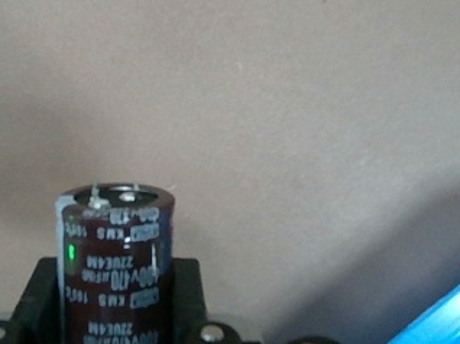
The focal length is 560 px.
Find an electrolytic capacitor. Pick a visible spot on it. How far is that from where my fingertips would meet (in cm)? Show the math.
Where the fingertips would meet: pixel (117, 310), depth ~ 16.4 cm
Electrolytic capacitor: pixel (113, 226), depth ~ 12.6 cm
Ahead = object depth - fingertip depth = 12.6 - 16.4 = -3.8 cm
Right of the fingertips ~ 0.2 cm
Down from the fingertips ~ -3.4 cm
Distance = sqrt(ahead**2 + right**2 + down**2) = sqrt((-3.8)**2 + 0.2**2 + (-3.4)**2) = 5.1 cm
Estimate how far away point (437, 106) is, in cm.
21.3
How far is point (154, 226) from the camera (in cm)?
13.0
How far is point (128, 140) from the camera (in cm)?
20.8
